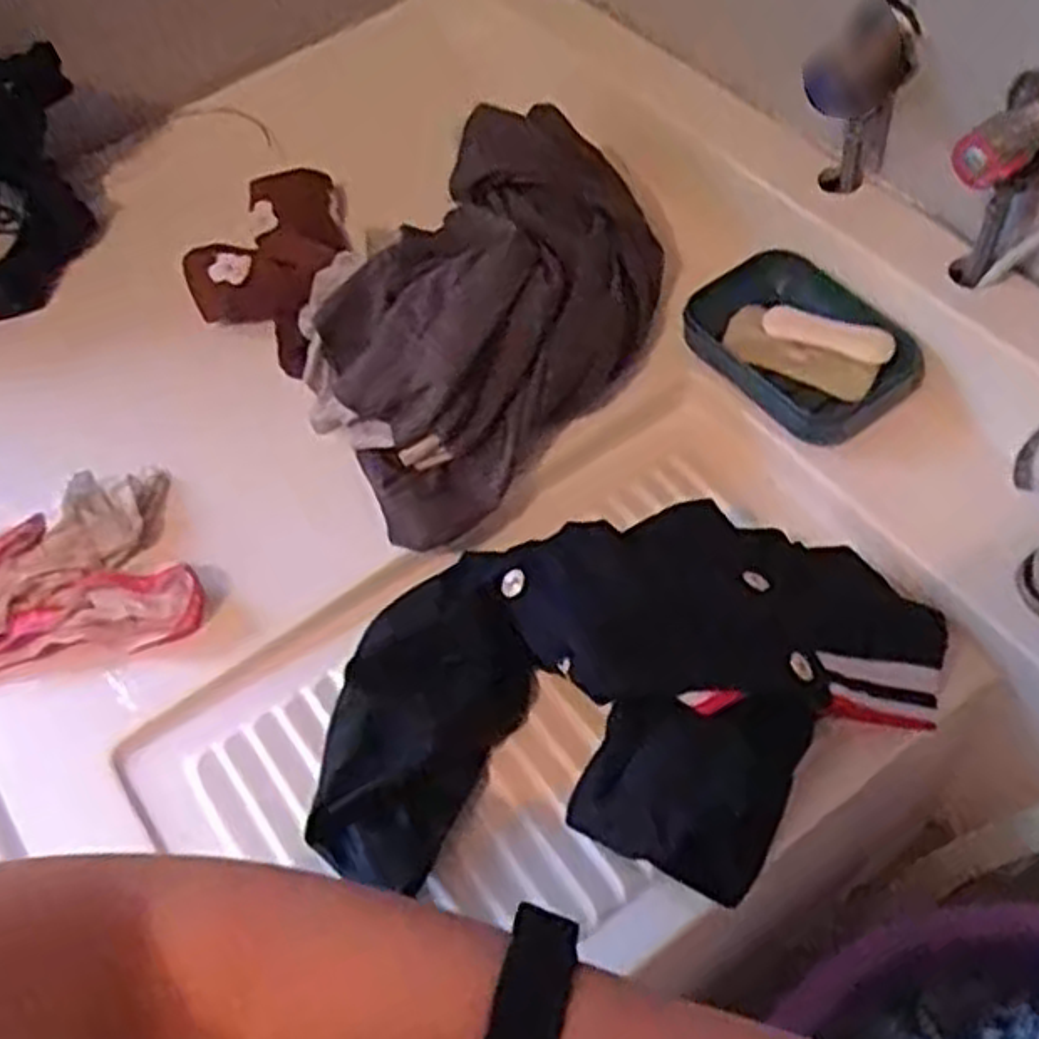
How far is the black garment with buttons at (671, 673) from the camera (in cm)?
51.0
